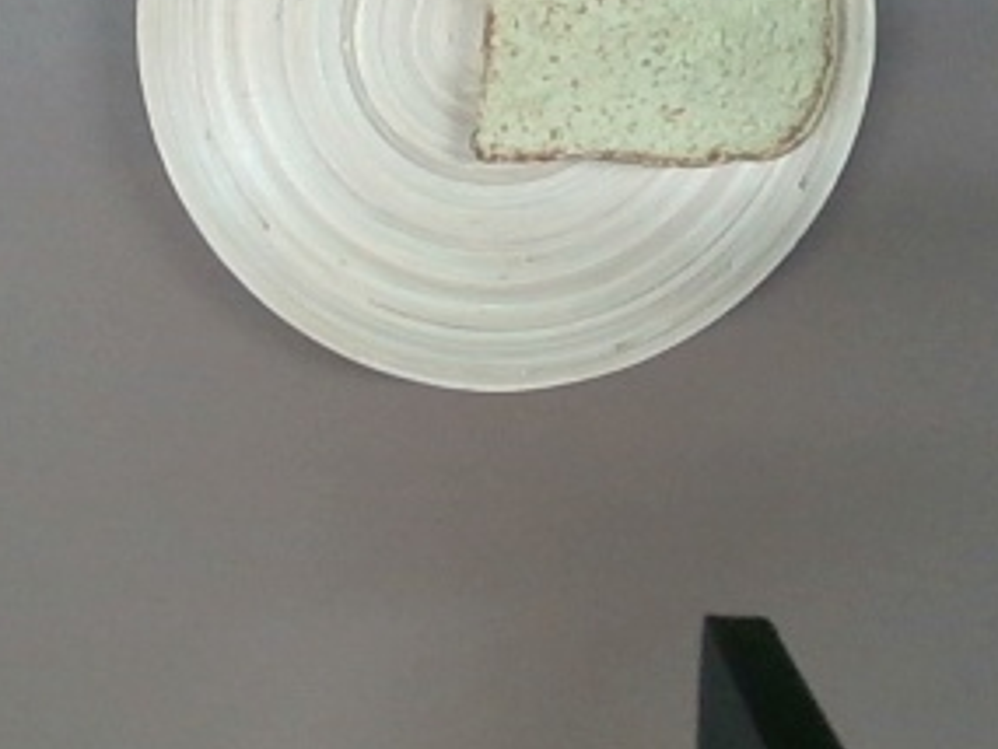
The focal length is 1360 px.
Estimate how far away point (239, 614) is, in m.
0.65
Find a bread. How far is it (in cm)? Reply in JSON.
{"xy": [660, 29], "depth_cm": 55.7}
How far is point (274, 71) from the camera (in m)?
0.59
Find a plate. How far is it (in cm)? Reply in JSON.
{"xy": [309, 26], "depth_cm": 58.8}
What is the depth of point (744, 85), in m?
0.55
